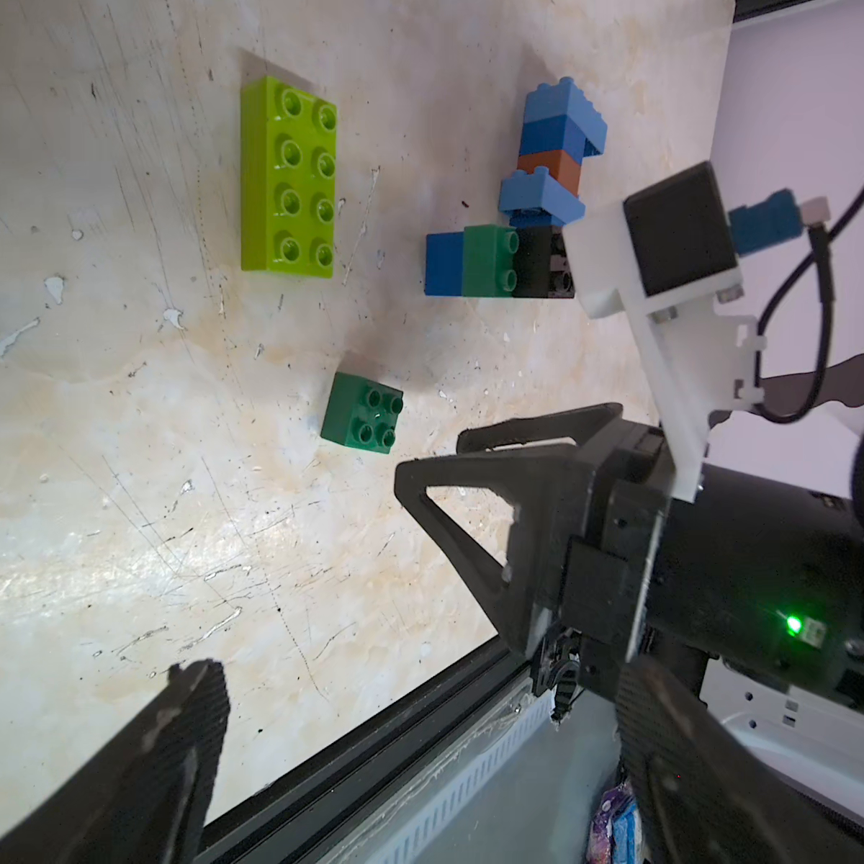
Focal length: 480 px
How wide is the small dark green square brick at pixel (x=361, y=412), for grasping purposes? Reply in plain English. 3.5 centimetres wide.
How wide is the lime brick at pixel (x=289, y=121) from the gripper's point of view? Reply in plain English. About 3.4 centimetres.
Where along the depth axis is the lime brick at pixel (x=289, y=121), counting from the camera? Reply in plain English. I'd estimate 17.7 centimetres.
